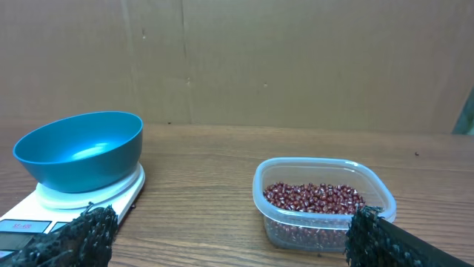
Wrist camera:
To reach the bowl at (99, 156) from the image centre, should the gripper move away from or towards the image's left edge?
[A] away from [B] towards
B
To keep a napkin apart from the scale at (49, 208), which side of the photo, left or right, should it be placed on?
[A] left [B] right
B
